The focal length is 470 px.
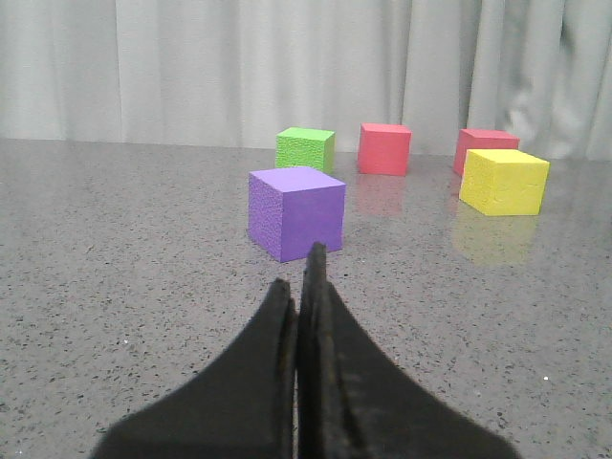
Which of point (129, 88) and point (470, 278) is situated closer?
point (470, 278)

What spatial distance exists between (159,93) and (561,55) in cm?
64.1

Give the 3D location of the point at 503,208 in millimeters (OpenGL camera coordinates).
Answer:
(210, -1, -503)

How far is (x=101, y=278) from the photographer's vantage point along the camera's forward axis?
33.3 cm

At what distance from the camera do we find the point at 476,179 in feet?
1.705

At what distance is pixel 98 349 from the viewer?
25.9 centimetres

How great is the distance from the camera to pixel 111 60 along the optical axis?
69.0 cm

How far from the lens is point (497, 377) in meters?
0.256

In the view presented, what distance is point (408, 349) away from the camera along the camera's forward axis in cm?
27.5

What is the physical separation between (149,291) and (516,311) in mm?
250

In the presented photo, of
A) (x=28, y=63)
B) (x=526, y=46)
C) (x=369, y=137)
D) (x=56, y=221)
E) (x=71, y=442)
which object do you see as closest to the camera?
(x=71, y=442)

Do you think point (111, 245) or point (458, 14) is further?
point (458, 14)

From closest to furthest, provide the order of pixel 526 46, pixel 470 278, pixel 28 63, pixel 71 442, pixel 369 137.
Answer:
pixel 71 442, pixel 470 278, pixel 369 137, pixel 28 63, pixel 526 46

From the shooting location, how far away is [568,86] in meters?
0.775

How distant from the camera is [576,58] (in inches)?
29.81

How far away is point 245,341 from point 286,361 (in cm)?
1.1

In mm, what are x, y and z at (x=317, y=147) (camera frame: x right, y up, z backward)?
(13, 71, -547)

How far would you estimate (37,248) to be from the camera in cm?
37.2

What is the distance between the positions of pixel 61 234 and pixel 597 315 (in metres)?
0.415

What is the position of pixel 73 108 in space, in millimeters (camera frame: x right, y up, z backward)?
(-351, 150, -710)

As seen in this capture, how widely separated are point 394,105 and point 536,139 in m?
0.250

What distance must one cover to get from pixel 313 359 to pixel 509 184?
460 mm

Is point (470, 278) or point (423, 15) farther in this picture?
point (423, 15)
